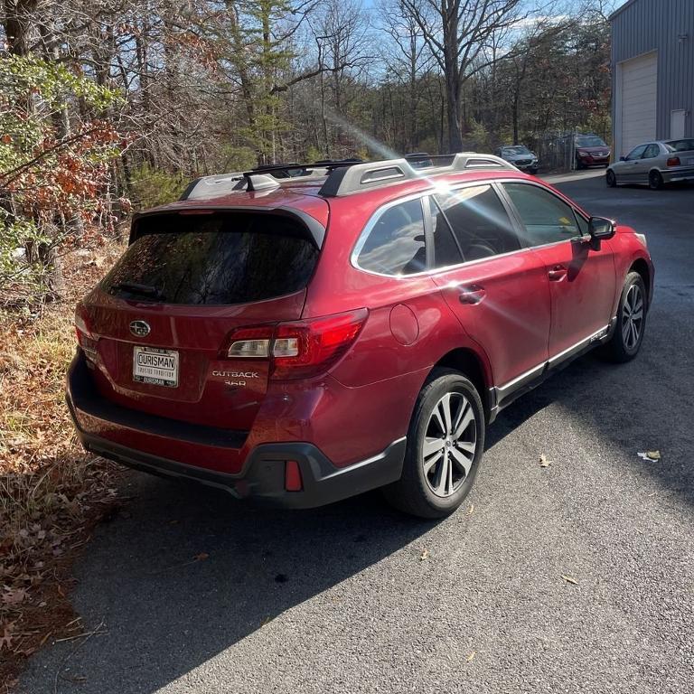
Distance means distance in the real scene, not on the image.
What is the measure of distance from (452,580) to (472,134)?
49.7 m

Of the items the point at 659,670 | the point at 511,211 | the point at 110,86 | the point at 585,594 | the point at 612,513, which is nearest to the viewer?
the point at 659,670

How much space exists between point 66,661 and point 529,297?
10.0 ft

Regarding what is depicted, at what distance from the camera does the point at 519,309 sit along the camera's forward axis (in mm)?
4023

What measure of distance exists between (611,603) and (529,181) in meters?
2.85

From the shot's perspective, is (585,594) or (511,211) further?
(511,211)

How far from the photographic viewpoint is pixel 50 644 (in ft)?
9.26

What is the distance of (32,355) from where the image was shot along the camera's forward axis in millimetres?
6082

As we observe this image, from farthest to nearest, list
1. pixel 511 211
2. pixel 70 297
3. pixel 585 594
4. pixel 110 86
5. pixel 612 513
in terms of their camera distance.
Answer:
pixel 110 86, pixel 70 297, pixel 511 211, pixel 612 513, pixel 585 594

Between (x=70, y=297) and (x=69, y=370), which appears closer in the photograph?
(x=69, y=370)

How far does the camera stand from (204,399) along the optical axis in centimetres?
297

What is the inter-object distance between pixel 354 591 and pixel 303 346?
1142 mm

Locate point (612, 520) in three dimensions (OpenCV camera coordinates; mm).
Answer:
(1327, 870, 3398)

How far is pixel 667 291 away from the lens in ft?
26.5

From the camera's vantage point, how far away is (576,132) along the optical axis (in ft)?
141

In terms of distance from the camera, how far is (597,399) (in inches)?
195

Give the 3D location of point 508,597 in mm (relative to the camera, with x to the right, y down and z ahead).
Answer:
(688, 1070, 2896)

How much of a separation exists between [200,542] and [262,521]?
0.36 m

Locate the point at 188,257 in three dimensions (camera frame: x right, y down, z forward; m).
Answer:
(-0.75, -0.42, 3.20)

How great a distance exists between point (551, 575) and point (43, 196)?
549 cm

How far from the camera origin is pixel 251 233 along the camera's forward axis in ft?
10.1

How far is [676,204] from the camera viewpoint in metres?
17.0
